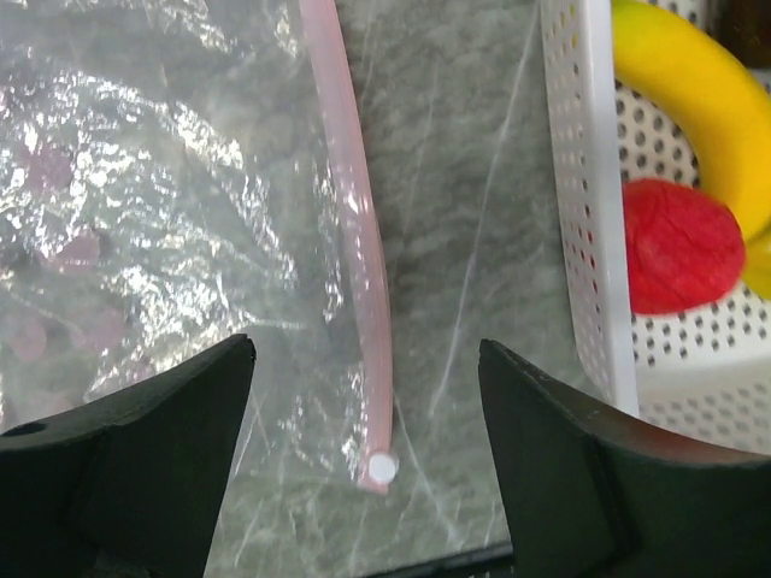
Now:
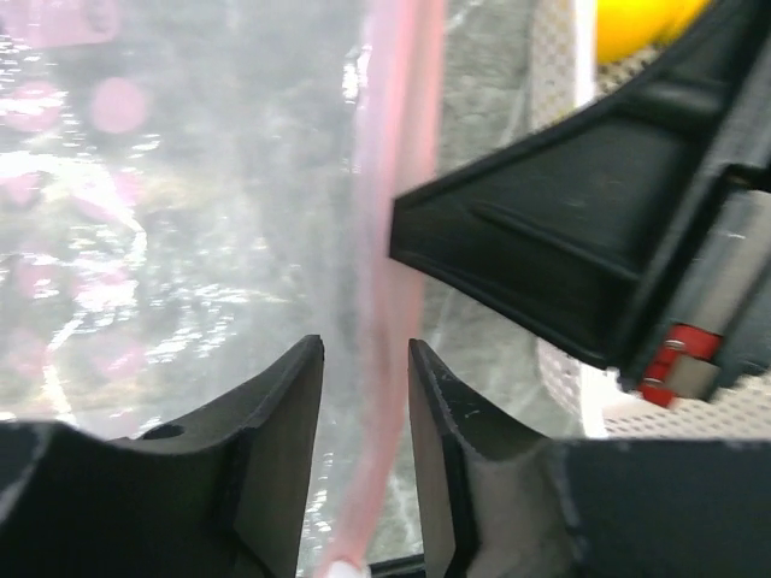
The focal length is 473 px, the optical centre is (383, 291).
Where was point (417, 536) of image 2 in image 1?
[455, 534]
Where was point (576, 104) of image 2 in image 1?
[588, 39]
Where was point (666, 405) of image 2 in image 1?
moved
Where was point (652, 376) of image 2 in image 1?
moved
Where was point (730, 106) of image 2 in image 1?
moved
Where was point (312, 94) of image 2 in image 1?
[258, 71]
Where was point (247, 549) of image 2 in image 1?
on the gripper
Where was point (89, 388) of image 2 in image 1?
hidden
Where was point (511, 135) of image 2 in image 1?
[523, 72]
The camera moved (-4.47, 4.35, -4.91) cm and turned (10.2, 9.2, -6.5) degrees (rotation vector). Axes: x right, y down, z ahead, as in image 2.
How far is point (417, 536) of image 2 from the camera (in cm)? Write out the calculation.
Same point in image 1: (455, 534)
Lens distortion: small
Corrected for the turn = (455, 534) rotated by (-10.2, -9.2, 6.5) degrees = (346, 653)
Shift in y = 653 − 536 = 117 px
Pixels from centre = 653 − 291 = 362 px
Depth = (focal length × move down − pixels from centre × move ahead) ÷ shift = (473 × 4.35 − 362 × (-4.91)) ÷ 117 = (2057.55 − (-1777.42)) ÷ 117 = 3834.97 ÷ 117 = 32.8 cm
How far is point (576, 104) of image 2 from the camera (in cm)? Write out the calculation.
Same point in image 1: (588, 39)
Lens distortion: small
Corrected for the turn = (588, 39) rotated by (-10.2, -9.2, 6.5) degrees = (512, 166)
Shift in x = 512 − 576 = -64 px
Pixels from centre = 512 − 383 = 129 px
Depth = (focal length × move right − pixels from centre × move ahead) ÷ shift = (473 × (-4.47) − 129 × (-4.91)) ÷ (-64) = (-2114.31 − (-633.39)) ÷ (-64) = -1480.92 ÷ (-64) = 23.1 cm
